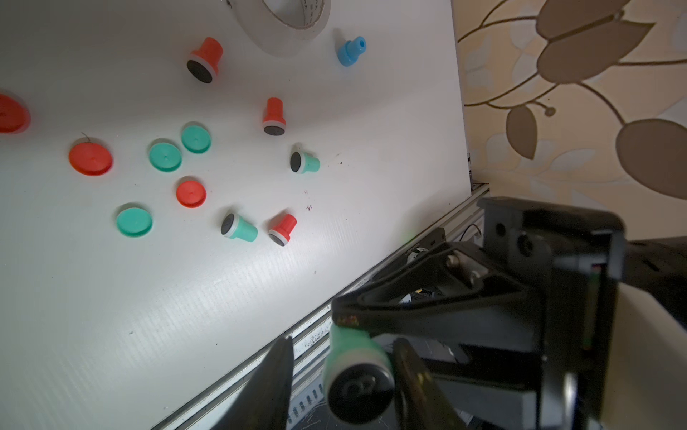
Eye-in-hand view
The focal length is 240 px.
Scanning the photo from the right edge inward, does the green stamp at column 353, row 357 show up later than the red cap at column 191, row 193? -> no
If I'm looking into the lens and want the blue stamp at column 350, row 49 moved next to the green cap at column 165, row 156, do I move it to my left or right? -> right
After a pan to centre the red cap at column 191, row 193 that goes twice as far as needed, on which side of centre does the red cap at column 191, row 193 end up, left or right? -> right
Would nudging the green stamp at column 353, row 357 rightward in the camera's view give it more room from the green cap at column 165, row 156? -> yes
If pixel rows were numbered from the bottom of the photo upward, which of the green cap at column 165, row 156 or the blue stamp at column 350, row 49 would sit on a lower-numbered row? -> the green cap
